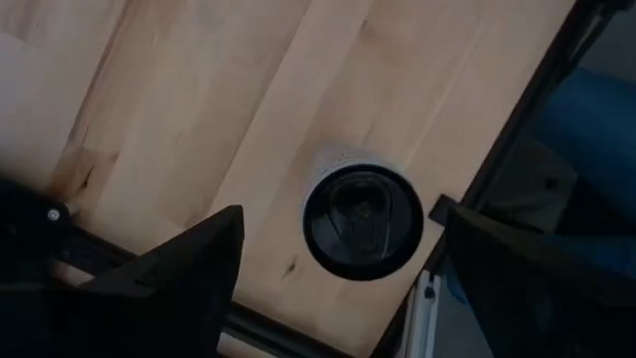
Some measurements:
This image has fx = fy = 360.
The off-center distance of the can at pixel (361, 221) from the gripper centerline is one centimetre right.
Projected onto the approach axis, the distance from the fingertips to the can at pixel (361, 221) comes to five centimetres.
